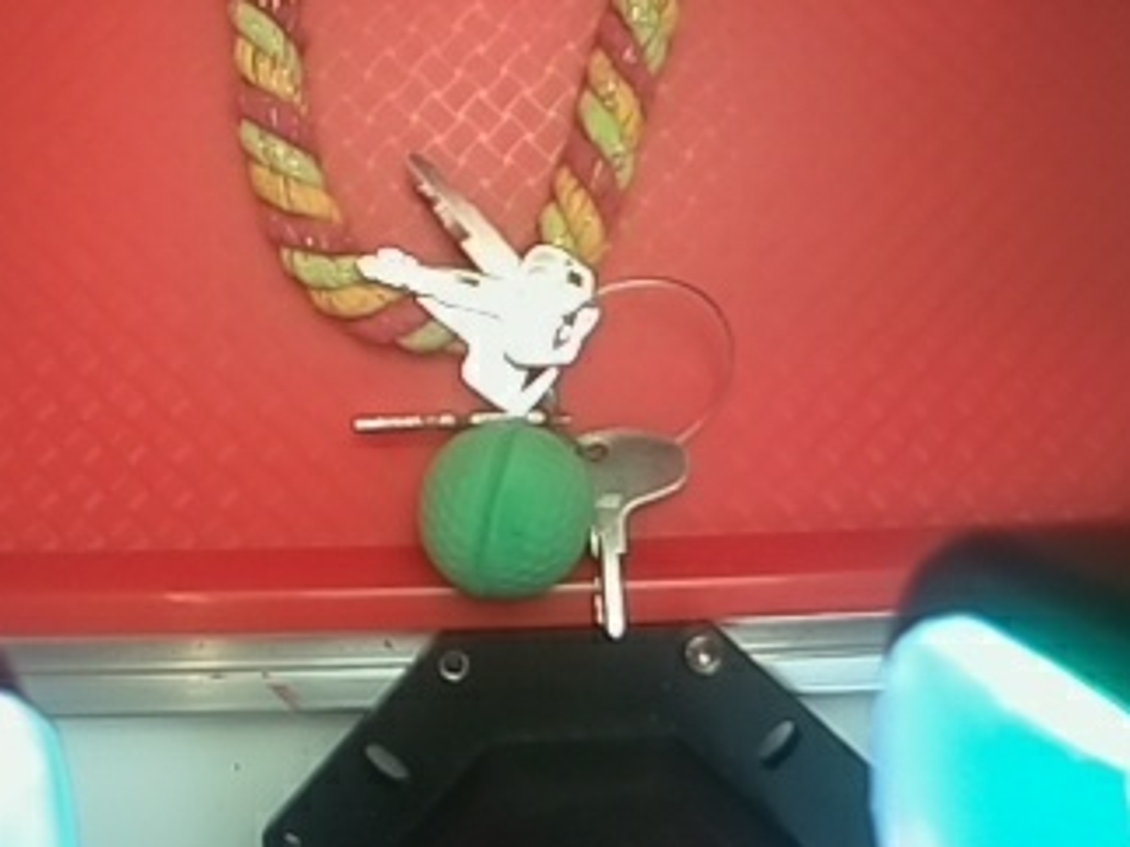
- After mirroring the image left-to-right, which would appear higher, the silver keys located at (509, 316) or the green dimpled ball?
= the silver keys
- If the robot must leave behind whichever item appears nearer the bottom of the photo, which of the silver keys located at (509, 316) or the green dimpled ball does it take?
= the silver keys
